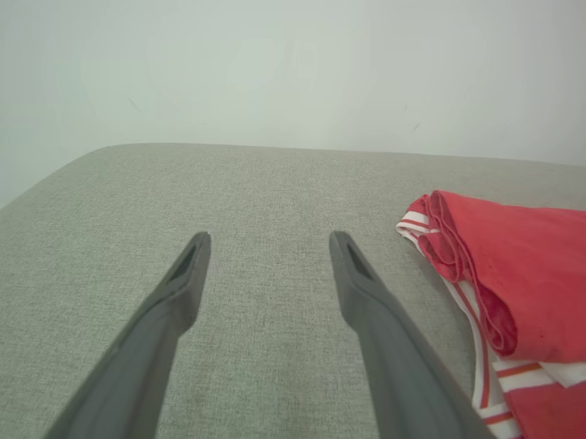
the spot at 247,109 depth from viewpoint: 61.7 cm
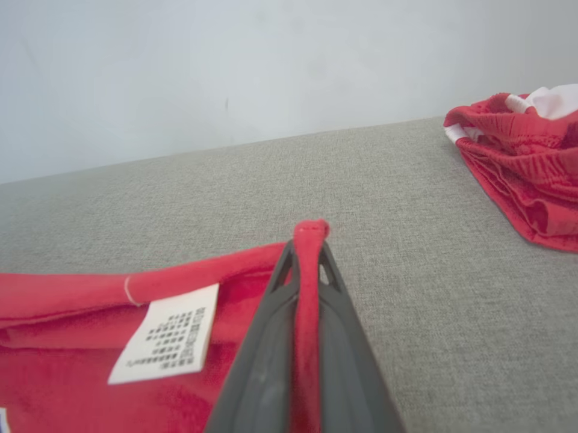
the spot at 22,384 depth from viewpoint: 14.1 cm
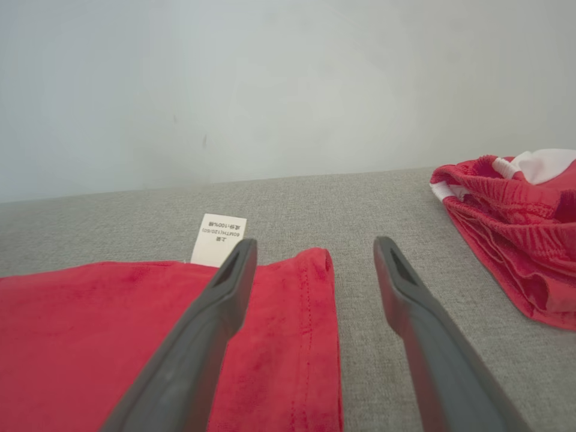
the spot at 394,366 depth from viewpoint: 11.9 cm
